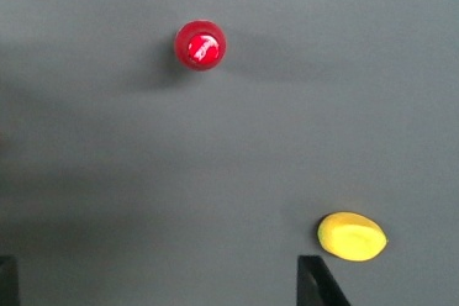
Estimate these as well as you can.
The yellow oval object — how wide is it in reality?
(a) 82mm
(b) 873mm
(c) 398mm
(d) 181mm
(a) 82mm
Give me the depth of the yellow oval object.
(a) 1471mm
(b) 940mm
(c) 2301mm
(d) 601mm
(d) 601mm
